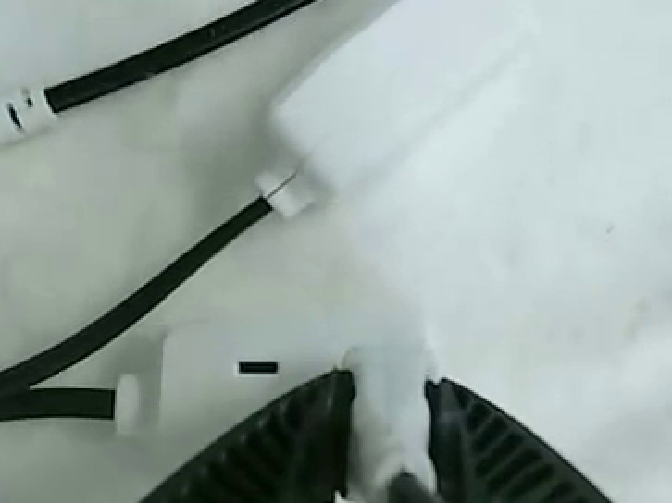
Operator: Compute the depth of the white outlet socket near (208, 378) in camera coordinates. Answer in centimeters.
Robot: The camera is 16.0cm from the white outlet socket near (208, 378).
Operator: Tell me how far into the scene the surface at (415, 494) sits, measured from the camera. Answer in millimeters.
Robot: I'd say 93mm.
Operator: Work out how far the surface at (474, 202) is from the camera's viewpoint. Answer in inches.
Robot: 6.6in or so.
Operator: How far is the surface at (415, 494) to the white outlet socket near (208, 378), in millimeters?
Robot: 75mm
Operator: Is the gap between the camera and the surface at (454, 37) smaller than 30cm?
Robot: Yes
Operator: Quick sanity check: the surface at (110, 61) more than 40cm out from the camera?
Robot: No
